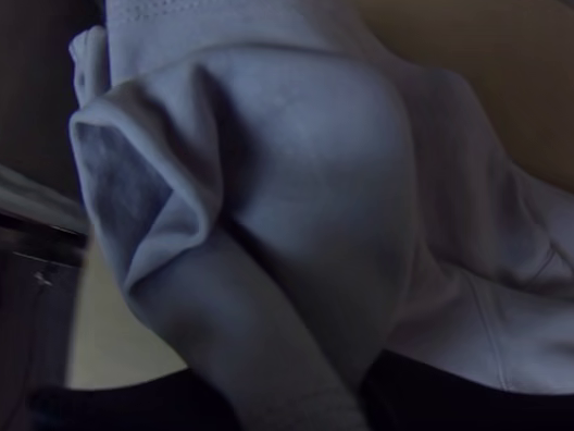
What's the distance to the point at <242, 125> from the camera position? around 8.2 cm
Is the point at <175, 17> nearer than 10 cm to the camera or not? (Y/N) Y
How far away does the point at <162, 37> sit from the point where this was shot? around 8.1 cm
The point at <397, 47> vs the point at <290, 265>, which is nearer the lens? the point at <290, 265>
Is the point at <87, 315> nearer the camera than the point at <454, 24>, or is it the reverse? the point at <87, 315>
